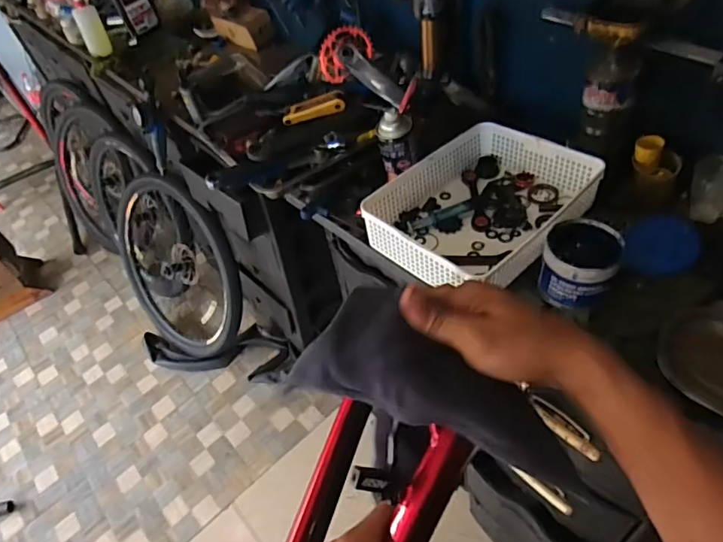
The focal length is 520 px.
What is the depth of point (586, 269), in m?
0.70
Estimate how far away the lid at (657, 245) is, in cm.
79.1
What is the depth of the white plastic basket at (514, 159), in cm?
84.6
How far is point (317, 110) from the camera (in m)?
1.02
